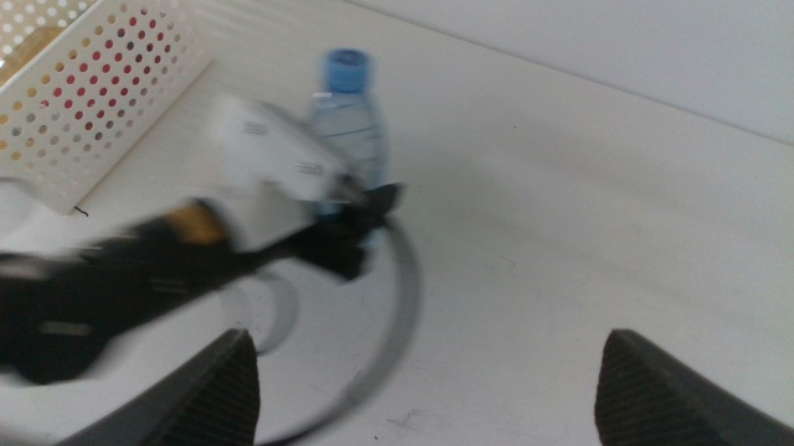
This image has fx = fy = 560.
To get my fingers lined up with the bottle, which way and how far do I move sideways?
(1) right by 1.8 inches
(2) left by 1.8 inches
(2) left by 1.8 inches
How much reach is still needed along the approach axis to get level with the bottle?
(1) 26.4 inches
(2) 9.4 inches
(3) 13.2 inches
(4) 18.7 inches
(3) 13.2 inches
